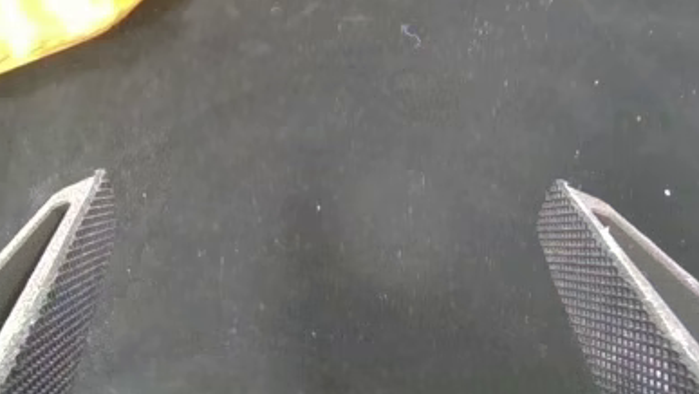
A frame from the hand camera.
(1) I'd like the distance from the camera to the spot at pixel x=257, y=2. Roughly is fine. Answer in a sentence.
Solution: In camera coordinates, the spot at pixel x=257, y=2 has a depth of 0.25 metres.
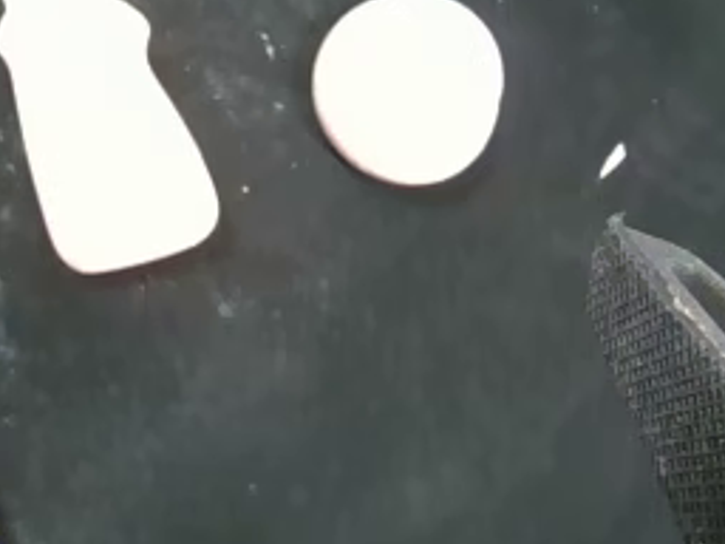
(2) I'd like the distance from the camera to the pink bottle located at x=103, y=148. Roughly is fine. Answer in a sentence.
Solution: In camera coordinates, the pink bottle located at x=103, y=148 has a depth of 0.28 metres.
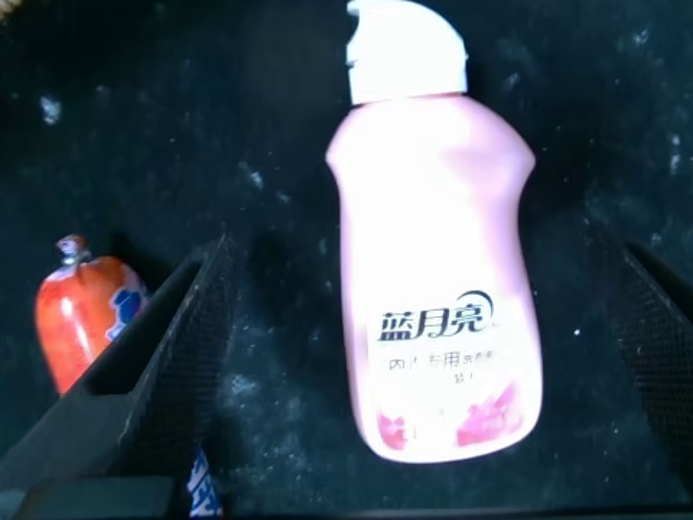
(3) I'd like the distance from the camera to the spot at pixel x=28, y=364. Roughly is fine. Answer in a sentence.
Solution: In camera coordinates, the spot at pixel x=28, y=364 has a depth of 0.15 metres.
